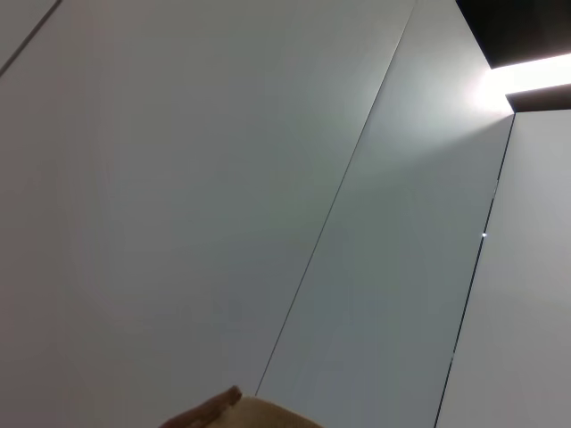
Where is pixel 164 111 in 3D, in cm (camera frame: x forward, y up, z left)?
(53.7, 10.3, 11.3)

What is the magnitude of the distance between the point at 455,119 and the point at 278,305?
566 mm

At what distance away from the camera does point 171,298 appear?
1.766ft

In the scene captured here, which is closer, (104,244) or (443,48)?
(104,244)

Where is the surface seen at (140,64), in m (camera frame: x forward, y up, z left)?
(0.519, 0.144, 0.132)

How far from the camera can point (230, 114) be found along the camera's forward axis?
0.601 metres

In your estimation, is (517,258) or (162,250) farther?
(517,258)

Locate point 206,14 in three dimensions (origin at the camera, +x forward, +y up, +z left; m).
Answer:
(0.580, 0.214, 0.077)

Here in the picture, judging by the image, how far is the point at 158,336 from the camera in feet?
1.725

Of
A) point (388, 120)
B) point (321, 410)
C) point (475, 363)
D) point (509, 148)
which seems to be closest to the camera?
point (321, 410)

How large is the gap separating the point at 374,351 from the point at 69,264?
48.5 centimetres

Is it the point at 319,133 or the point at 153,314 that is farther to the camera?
the point at 319,133

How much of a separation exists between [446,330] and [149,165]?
25.94 inches

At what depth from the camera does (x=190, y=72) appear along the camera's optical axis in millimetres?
562

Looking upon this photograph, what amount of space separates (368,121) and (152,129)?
0.377 metres

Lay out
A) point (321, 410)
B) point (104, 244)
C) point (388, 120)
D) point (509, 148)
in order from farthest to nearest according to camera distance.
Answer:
point (509, 148) → point (388, 120) → point (321, 410) → point (104, 244)

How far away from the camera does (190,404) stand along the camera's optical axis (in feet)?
1.810

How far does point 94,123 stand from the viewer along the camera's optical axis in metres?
0.483

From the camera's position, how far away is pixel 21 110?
17.28 inches

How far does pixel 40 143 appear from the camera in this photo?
44.9cm

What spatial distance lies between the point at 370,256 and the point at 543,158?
544 mm

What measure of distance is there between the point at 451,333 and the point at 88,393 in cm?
69.1

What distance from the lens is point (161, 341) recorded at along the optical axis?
1.733 ft
